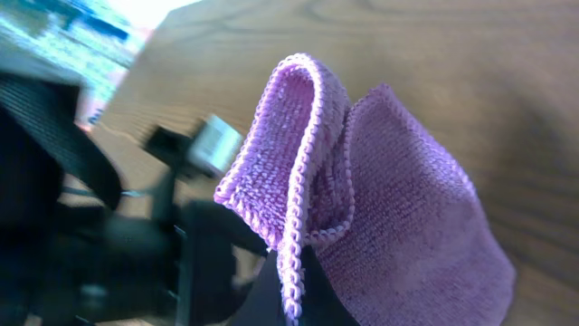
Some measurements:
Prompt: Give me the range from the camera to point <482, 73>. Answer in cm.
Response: 21.7

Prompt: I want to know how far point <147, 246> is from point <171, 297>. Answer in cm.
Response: 2.9

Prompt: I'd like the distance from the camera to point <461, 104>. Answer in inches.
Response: 8.5

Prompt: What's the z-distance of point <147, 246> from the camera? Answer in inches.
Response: 5.9

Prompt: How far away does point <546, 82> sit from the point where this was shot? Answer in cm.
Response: 19.1

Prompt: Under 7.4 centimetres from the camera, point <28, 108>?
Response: no

